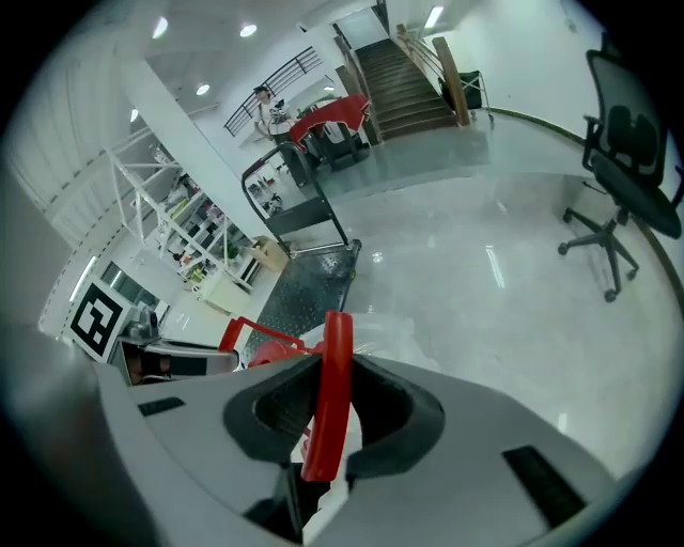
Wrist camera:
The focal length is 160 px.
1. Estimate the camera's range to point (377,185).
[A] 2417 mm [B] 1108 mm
B
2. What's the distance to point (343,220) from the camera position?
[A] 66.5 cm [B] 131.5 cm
B
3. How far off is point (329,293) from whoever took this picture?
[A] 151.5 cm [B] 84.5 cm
B
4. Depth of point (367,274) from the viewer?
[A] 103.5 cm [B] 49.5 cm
A
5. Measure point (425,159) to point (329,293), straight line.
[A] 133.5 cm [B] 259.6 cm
A
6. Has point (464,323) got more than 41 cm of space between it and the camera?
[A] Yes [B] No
A
